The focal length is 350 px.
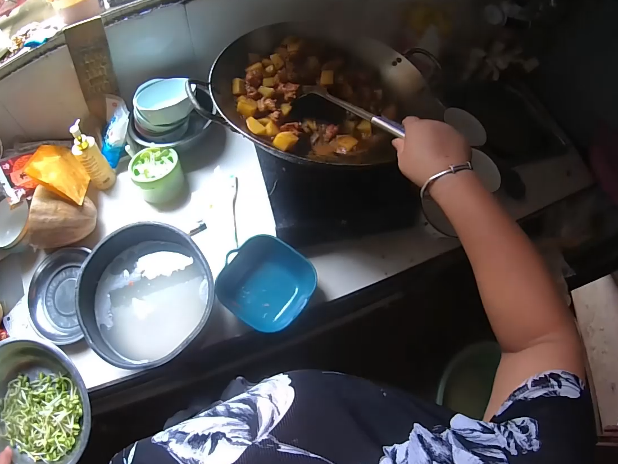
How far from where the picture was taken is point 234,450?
0.23 meters

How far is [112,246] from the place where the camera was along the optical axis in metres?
0.52

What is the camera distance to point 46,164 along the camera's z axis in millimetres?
526

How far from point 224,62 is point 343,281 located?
459 mm

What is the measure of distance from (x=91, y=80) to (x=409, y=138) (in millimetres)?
642

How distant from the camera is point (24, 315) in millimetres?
532

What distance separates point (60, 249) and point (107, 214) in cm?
13.2

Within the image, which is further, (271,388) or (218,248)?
(218,248)

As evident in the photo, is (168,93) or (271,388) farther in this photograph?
(168,93)

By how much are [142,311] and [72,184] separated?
0.30 metres

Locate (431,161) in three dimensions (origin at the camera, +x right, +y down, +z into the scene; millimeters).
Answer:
(138, -81, 366)

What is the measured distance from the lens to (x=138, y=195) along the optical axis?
2.279 feet

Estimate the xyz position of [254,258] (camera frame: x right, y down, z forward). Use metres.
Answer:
(-0.099, 0.047, 0.626)

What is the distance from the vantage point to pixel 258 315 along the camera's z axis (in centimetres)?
60.1

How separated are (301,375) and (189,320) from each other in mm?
289

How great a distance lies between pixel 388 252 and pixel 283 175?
25.2 centimetres

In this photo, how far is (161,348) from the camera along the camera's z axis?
499 millimetres

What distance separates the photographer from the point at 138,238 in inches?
21.28

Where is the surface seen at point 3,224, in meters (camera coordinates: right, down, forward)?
(-0.683, -0.047, 0.561)

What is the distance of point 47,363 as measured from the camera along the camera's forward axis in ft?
1.32
